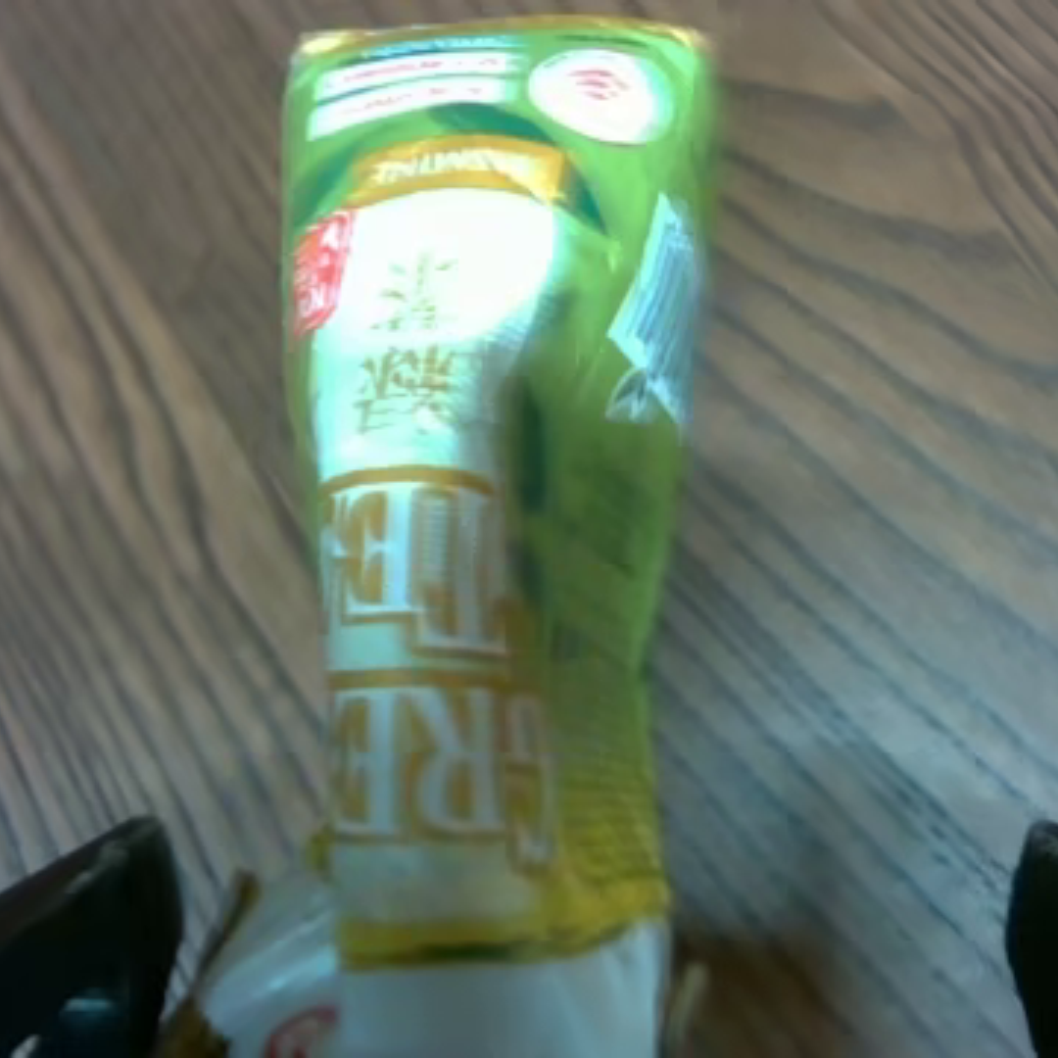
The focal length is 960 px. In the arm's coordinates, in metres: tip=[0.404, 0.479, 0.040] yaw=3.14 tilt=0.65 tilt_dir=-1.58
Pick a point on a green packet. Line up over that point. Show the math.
Green packet: pixel (498, 142)
Where the gripper would land: (590, 833)
Error right in the image: about -0.009 m
Error up in the image: about 0.071 m
Image right, in the arm's axes = (cos(yaw), sin(yaw)) = (cos(3.14), sin(3.14)) = (-1.000, 0.002)
Image up, in the arm's axes = (-sin(yaw), cos(yaw)) = (-0.002, -1.000)
Move = error right * image right + error up * image up = -0.009 * (-1.000, 0.002) + 0.071 * (-0.002, -1.000) = (0.009, -0.071) m
New position = tip + move = (0.404, 0.479) + (0.009, -0.071) = (0.413, 0.408) m
Length of the move = sqrt(0.009^2 + (-0.071)^2) = 0.072 m
Lined up before moving (within 0.02 m)? 0.072 >= 0.02, so no
